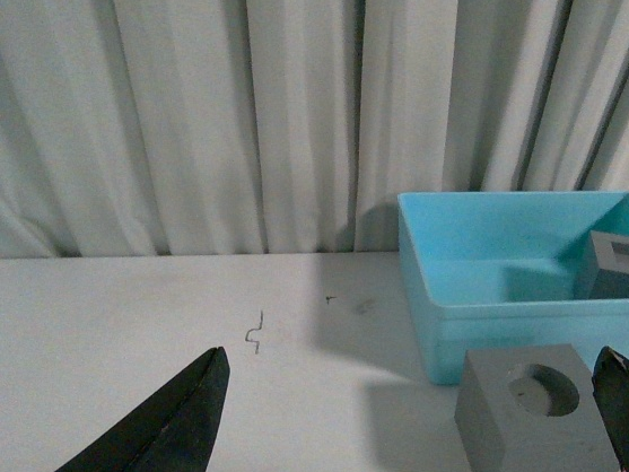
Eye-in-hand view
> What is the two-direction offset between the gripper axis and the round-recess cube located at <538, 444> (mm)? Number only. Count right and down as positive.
[103, 174]
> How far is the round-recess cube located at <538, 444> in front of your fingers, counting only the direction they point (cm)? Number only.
10.8
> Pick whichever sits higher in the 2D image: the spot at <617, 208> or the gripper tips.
the spot at <617, 208>
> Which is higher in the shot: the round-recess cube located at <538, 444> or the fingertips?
the fingertips
